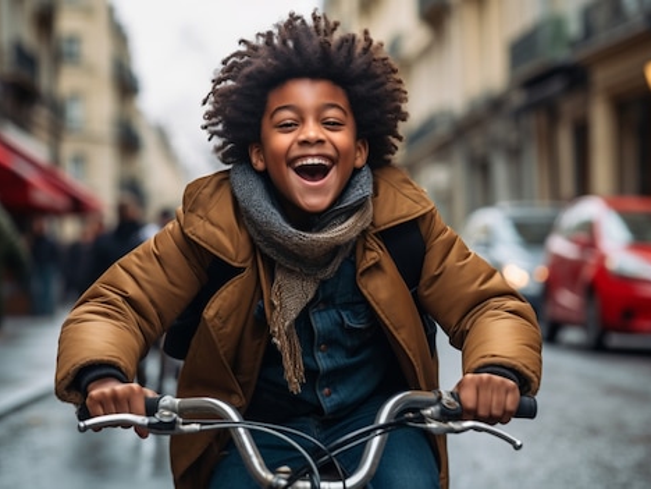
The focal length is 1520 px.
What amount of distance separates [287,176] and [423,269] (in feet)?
1.21

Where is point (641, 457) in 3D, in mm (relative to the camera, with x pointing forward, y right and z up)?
(8661, 1799, -1210)

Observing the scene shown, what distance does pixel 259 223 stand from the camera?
11.0 ft

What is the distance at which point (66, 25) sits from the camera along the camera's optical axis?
76152 mm

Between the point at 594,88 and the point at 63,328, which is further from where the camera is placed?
the point at 594,88

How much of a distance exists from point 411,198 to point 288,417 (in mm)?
572

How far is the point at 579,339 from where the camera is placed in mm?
19931

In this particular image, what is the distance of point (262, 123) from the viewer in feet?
11.6

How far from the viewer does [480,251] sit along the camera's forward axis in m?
20.5

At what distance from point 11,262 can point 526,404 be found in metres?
7.60

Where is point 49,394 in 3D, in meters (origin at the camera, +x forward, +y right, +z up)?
(13.24, -2.40, -1.31)

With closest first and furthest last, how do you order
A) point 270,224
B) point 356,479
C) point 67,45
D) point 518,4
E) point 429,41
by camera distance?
point 356,479 → point 270,224 → point 518,4 → point 429,41 → point 67,45

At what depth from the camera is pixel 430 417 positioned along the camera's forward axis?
2868 millimetres

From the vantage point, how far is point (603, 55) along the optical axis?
29577 mm

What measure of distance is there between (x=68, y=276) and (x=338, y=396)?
115 feet

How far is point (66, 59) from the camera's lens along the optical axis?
7615cm

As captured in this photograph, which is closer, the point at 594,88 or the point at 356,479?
the point at 356,479

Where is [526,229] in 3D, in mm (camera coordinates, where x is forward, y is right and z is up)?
(20914, 2760, 210)

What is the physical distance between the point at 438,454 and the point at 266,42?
104 centimetres

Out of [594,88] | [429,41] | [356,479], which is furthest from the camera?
[429,41]

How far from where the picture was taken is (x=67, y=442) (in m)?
9.88

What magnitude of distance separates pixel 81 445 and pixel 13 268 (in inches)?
51.8

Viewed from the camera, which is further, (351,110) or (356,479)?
(351,110)
